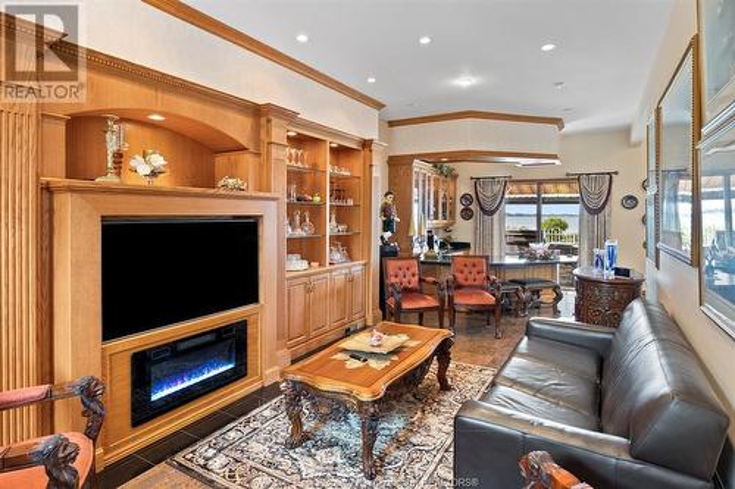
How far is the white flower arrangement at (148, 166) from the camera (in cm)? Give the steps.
Edges: (128, 163), (168, 163)
Physical span ~ 28.9 cm
Span in pixels = 168 - 128 = 40 px
Focal length ~ 410 px
Depth = focal length * physical span / span in pixels = 410 * 28.9 / 40 = 296.2 cm
